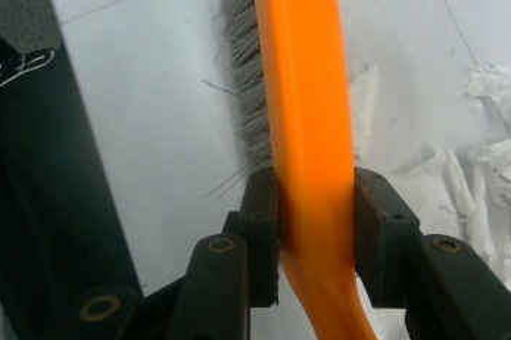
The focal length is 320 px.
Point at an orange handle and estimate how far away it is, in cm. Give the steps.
Location: (298, 22)
Opposite edges: (279, 181), (352, 171)
Apparent span = √((352 - 279)² + (181 - 171)²) = 74 px
True span ≈ 2.1 cm
Depth = focal length · true span / apparent span = 320 · 2.1 / 74 = 9.1 cm
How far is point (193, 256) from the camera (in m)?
0.067
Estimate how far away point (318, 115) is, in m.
0.088
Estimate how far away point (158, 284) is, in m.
0.158
